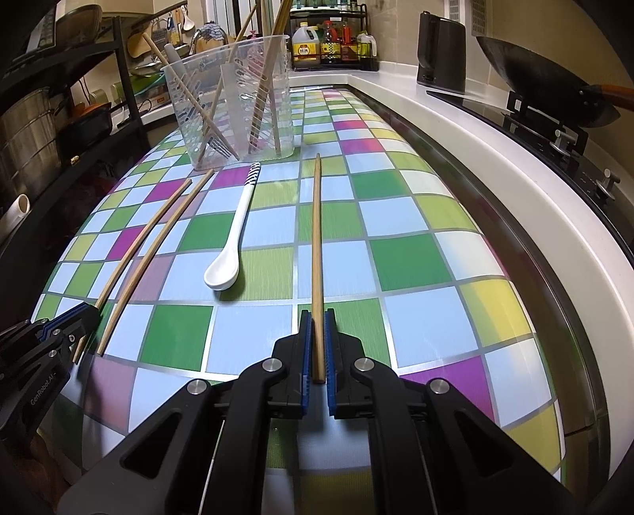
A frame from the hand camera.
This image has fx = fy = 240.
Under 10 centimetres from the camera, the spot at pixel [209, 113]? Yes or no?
no
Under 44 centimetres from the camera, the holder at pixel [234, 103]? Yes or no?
yes
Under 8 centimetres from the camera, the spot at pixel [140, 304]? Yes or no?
no
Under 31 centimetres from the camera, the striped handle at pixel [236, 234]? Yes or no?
yes
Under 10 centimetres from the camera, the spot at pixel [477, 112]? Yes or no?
no
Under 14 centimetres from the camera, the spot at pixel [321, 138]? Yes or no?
no
